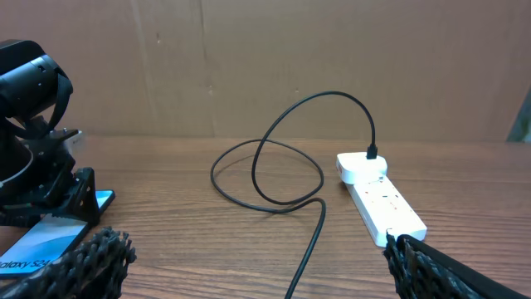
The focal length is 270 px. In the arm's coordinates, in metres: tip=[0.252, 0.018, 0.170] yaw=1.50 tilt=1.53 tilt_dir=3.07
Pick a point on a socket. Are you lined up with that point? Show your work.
Socket: pixel (382, 199)
Where the gripper would land if it went straight down: below the picture
Error right in the picture ≈ 0.159 m
Error up in the picture ≈ 0.230 m
Picture right, in the arm's axes = (cos(yaw), sin(yaw)) = (cos(1.50), sin(1.50)) = (0.071, 0.997)
Picture up, in the arm's axes = (-sin(yaw), cos(yaw)) = (-0.997, 0.071)
Move = error right × picture right + error up × picture up = 0.159 × (0.071, 0.997) + 0.230 × (-0.997, 0.071) = (-0.218, 0.175) m
Target = tip + move = (0.252, 0.018) + (-0.218, 0.175) = (0.034, 0.193) m
Distance to move = √((-0.218)² + 0.175²) = 0.280 m
Lined up (within 0.02 m)? 0.280 ≥ 0.02, so no
